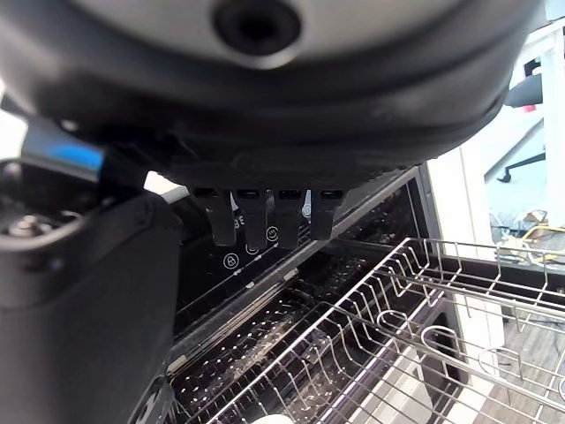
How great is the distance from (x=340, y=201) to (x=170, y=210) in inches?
3.13

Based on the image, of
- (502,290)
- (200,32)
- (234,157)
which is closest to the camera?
(200,32)

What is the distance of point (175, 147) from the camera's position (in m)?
0.061

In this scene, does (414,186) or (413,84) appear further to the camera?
(414,186)

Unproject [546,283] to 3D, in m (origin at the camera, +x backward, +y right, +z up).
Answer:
(-0.343, 0.343, -0.077)

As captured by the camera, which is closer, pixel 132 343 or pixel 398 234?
pixel 132 343

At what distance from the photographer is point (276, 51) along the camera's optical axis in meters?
0.042

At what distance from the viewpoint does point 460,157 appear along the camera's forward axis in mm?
498

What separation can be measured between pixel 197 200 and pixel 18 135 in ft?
0.238

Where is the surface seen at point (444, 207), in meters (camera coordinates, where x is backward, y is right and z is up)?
(-0.486, 0.296, 0.030)

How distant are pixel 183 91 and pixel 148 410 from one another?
0.333 feet

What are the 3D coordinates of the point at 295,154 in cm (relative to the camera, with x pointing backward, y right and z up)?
(-6.4, 0.3, 1.7)

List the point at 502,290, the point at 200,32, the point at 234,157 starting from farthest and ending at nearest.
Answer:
the point at 502,290 → the point at 234,157 → the point at 200,32

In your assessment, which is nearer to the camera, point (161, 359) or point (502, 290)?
point (161, 359)

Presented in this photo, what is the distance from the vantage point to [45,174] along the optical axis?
0.050 metres

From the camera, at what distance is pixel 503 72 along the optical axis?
0.050m

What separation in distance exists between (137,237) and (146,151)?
2.1 cm

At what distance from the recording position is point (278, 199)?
0.418 feet

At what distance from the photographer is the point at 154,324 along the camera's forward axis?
7.5 cm

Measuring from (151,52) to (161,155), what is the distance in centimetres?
2.7

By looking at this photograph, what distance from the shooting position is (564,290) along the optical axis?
327 millimetres

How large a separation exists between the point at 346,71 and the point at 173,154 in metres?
0.042

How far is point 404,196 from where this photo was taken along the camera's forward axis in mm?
430
